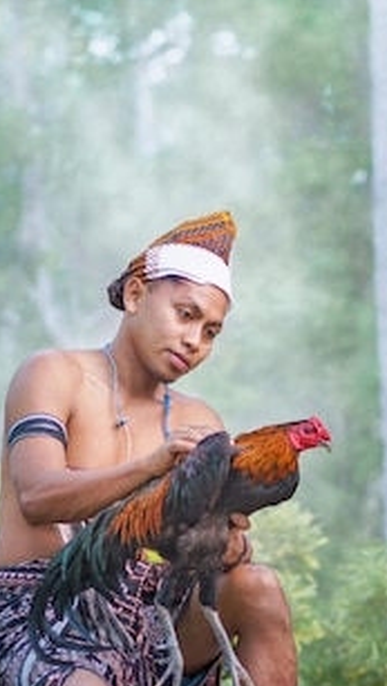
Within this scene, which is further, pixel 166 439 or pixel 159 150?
pixel 159 150

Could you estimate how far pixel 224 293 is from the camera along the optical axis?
13.5ft

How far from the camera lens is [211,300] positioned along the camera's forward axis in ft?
13.4

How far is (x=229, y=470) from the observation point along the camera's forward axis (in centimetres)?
361

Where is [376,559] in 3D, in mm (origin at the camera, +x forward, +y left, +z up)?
(8455, -894, -1056)

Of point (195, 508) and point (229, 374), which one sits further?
point (229, 374)

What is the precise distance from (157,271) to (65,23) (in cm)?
1321

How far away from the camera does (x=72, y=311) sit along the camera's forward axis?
16.3 meters

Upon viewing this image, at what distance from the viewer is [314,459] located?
607 inches

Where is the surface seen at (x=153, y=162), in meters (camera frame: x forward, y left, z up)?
(16.36, 0.37, 1.68)

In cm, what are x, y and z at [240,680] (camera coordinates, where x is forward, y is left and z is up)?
(401, -11, -78)

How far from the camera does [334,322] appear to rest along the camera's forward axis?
51.2 ft

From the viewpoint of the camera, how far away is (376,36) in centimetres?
1286

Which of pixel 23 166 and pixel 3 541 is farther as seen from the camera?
pixel 23 166

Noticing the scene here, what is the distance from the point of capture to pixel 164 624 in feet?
13.0

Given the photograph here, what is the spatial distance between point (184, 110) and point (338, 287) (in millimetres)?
2342

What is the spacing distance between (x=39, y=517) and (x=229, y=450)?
0.48m

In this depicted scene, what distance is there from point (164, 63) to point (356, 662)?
10100mm

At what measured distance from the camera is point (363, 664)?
786 cm

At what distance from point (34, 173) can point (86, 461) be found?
1248 cm

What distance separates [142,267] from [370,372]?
37.2 ft
